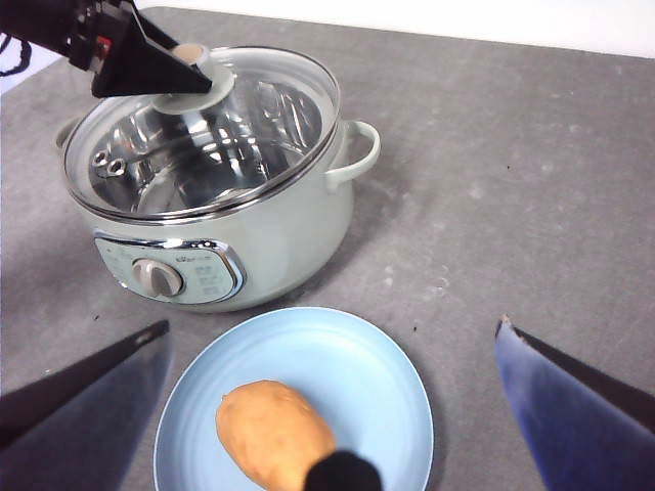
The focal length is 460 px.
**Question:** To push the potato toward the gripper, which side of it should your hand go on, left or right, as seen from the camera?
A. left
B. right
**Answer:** A

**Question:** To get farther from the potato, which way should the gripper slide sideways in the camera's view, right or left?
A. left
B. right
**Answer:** B

